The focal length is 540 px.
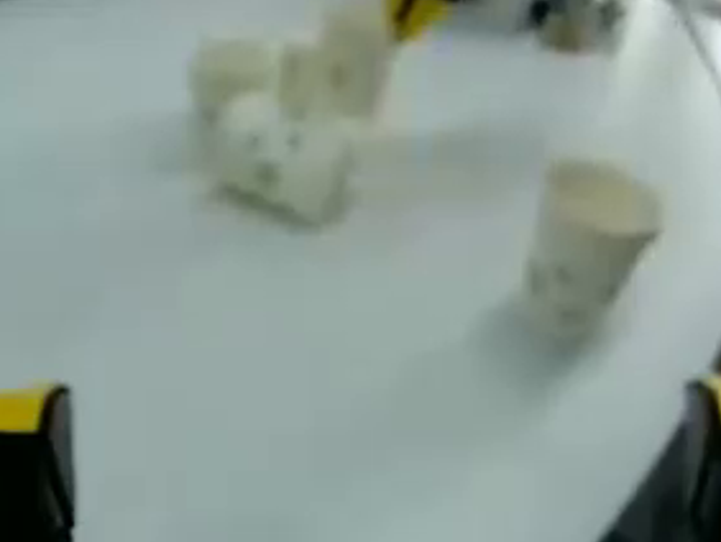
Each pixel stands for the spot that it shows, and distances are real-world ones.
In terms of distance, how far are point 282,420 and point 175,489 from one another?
63 millimetres

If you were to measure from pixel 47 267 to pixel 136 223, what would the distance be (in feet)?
0.241

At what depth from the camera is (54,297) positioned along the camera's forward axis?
29.2 cm

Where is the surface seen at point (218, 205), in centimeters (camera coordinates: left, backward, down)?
(10.3, -38.5, -4.5)

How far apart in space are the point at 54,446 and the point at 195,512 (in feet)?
0.455

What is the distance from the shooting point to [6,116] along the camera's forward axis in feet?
1.488

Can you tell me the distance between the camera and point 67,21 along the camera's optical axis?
715 mm

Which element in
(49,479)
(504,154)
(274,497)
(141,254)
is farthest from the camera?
(504,154)

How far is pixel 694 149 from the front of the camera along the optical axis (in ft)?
1.825

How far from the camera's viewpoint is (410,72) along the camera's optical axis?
2.103 feet

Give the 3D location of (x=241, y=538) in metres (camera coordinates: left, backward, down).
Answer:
(0.049, -0.208, 0.115)

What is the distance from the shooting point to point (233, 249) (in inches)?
13.75

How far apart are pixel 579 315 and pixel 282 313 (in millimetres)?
167

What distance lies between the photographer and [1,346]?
0.257 metres

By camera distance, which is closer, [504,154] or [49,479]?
[49,479]

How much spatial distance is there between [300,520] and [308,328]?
11.7 centimetres

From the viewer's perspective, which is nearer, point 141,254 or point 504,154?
point 141,254

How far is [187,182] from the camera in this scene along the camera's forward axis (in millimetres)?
403

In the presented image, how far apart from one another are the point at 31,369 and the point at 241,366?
0.379ft

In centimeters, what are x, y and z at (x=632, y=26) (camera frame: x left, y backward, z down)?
(-66.1, -108.9, -55.3)

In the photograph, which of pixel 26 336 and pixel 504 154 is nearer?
pixel 26 336

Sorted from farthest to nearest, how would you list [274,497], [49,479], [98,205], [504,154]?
1. [504,154]
2. [98,205]
3. [274,497]
4. [49,479]

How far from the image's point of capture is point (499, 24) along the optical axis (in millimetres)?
847
